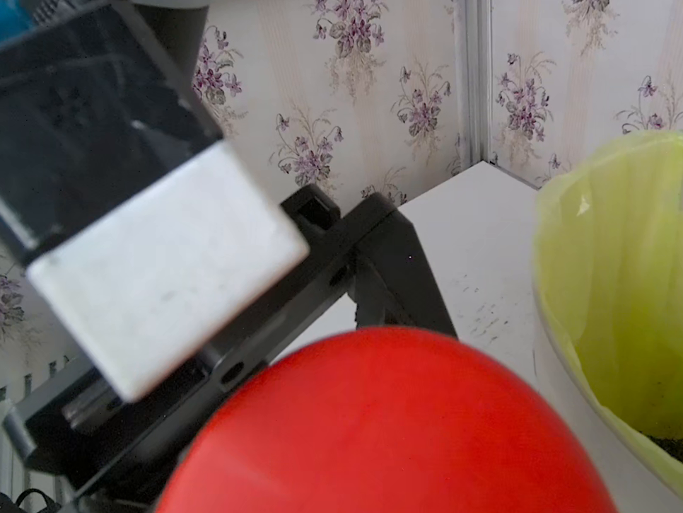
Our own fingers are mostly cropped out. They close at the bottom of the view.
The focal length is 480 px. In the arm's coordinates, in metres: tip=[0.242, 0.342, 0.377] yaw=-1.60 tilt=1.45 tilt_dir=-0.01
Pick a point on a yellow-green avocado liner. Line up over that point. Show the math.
Yellow-green avocado liner: at (660, 249)
Spot straight below the gripper: (390, 485)
Gap right in the image ~ 0.171 m
Gap up in the image ~ 0.216 m
Image right, in the arm's axes = (cos(yaw), sin(yaw)) = (cos(-1.60), sin(-1.60)) = (-0.029, -1.000)
Image up, in the arm's axes = (-sin(yaw), cos(yaw)) = (1.000, -0.029)
Move = gap right * image right + gap up * image up = 0.171 * (-0.029, -1.000) + 0.216 * (1.000, -0.029) = (0.211, -0.177) m
Target = tip + move = (0.242, 0.342) + (0.211, -0.177) = (0.453, 0.165) m
Distance to move = sqrt(0.211**2 + (-0.177)**2) = 0.275 m
Lined up before the move (within 0.02 m)? 0.275 >= 0.02, so no
